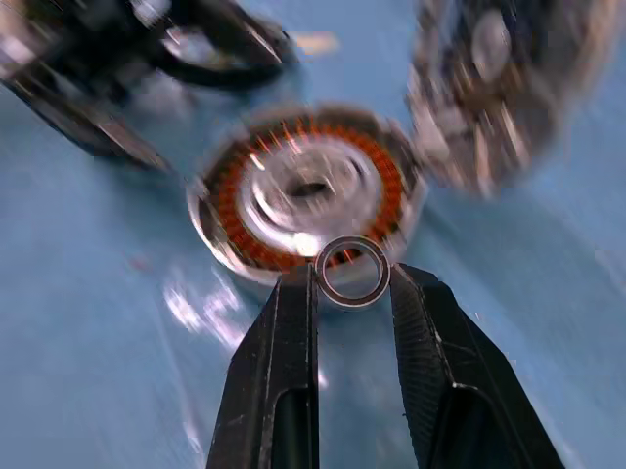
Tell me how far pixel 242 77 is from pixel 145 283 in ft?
0.409

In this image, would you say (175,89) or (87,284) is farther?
(175,89)

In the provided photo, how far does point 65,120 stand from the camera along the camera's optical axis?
0.164 metres

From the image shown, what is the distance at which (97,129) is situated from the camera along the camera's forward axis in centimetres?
16.4

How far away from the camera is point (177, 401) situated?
14.4cm

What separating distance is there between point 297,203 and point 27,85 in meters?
0.125

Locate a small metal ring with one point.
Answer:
[352, 242]

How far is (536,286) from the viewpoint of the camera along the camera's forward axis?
0.488 ft

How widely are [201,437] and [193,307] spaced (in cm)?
5.0

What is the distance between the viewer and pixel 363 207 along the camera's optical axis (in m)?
0.142

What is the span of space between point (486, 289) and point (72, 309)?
0.173 meters

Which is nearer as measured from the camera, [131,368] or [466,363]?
[466,363]

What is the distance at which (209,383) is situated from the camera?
146 millimetres

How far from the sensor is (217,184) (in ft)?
0.513

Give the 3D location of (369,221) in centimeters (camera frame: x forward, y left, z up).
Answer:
(14.0, -2.2, 0.5)

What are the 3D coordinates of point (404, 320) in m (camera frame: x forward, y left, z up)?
(0.086, -0.021, -0.019)

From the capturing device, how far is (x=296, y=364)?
0.210 feet

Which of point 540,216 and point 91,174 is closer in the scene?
point 540,216
